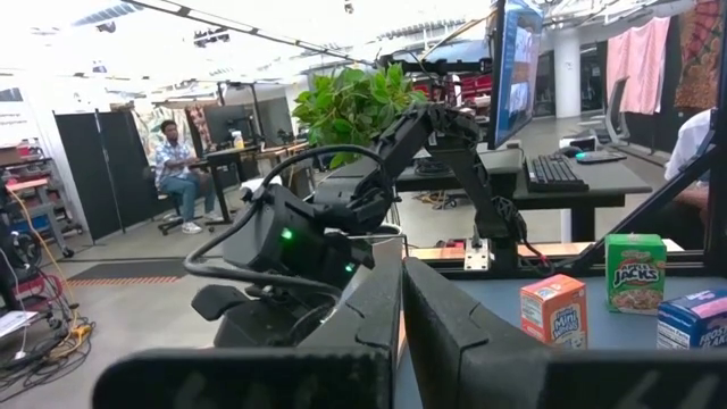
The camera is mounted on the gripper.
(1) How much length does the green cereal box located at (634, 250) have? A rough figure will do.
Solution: 13 centimeters
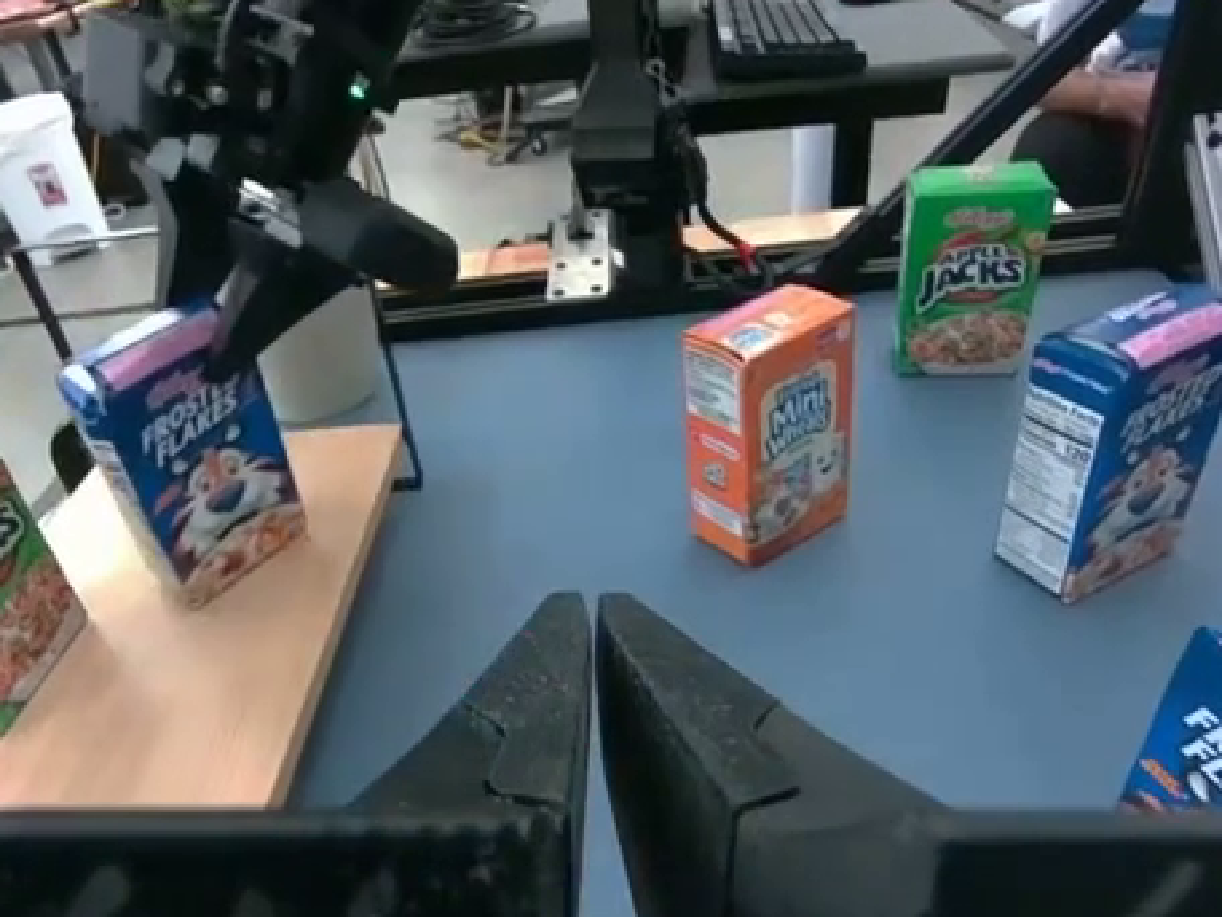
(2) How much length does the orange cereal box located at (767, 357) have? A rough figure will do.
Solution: 13 centimeters
